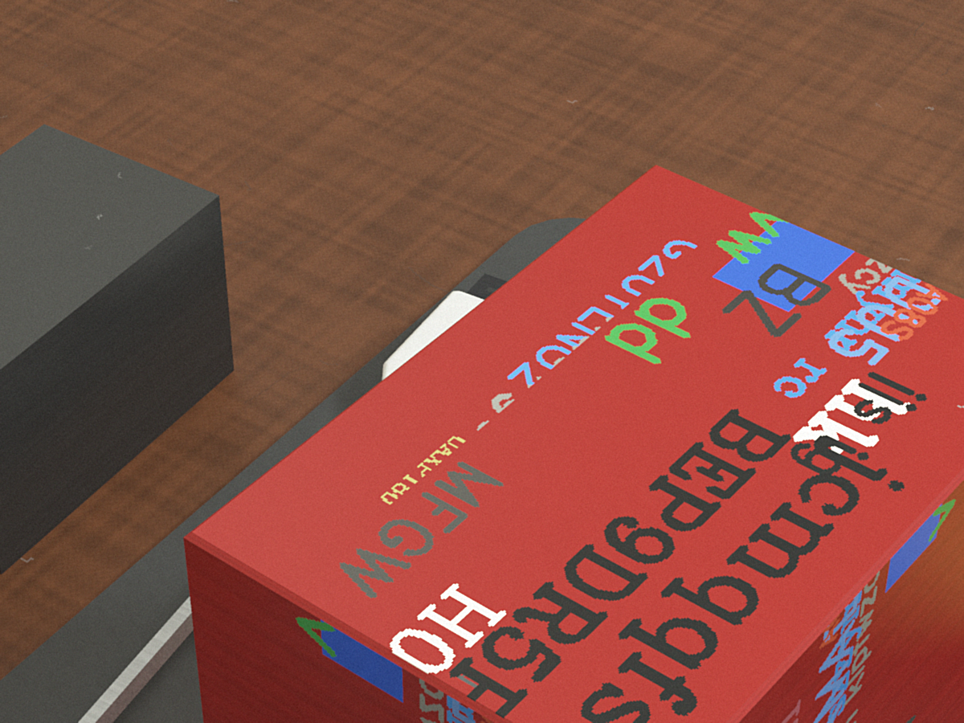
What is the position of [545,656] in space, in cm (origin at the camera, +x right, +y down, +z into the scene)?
(0.7, 3.5, 27.6)

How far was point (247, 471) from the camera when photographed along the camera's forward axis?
1.405ft

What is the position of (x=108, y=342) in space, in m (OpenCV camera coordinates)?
(-0.066, -0.003, 0.413)

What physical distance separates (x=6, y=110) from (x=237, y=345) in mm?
100

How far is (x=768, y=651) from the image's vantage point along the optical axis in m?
0.276

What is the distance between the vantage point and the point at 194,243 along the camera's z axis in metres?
0.426

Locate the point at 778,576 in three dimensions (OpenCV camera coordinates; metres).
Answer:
(0.036, 0.026, 0.286)

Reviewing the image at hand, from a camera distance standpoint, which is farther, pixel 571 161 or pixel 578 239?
pixel 571 161

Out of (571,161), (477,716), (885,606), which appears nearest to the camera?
(477,716)

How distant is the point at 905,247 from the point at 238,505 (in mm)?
227

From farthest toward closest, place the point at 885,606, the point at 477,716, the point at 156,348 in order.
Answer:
the point at 156,348
the point at 885,606
the point at 477,716

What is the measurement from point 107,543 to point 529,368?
5.07 inches

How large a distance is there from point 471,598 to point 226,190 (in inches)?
9.13

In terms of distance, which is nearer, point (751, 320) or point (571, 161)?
point (751, 320)

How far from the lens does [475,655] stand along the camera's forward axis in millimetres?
276

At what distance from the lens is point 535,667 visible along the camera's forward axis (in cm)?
27.4

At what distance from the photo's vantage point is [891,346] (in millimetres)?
319

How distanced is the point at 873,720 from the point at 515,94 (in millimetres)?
245

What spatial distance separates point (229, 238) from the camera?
48.6cm

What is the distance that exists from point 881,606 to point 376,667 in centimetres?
6.5

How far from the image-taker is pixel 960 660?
13.15 inches

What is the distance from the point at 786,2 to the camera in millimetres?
558
